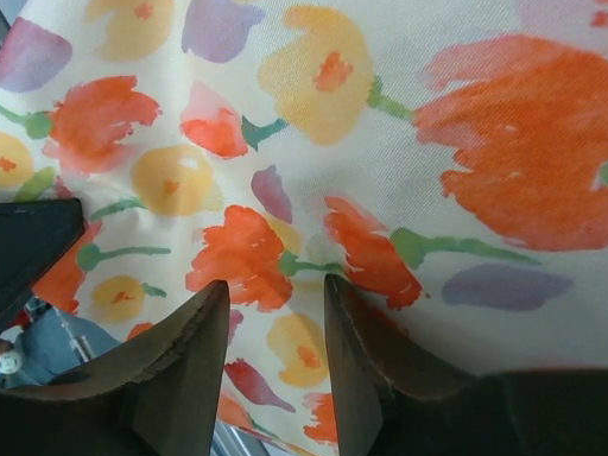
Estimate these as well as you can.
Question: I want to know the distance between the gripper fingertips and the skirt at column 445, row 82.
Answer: The gap is 82 millimetres.

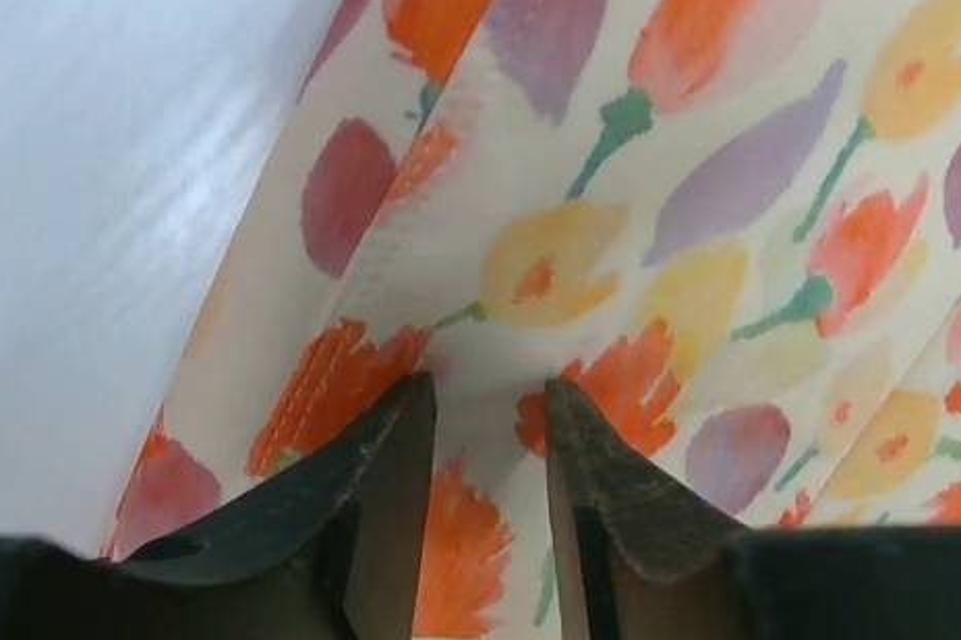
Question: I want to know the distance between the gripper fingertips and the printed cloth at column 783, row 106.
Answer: The gap is 71 millimetres.

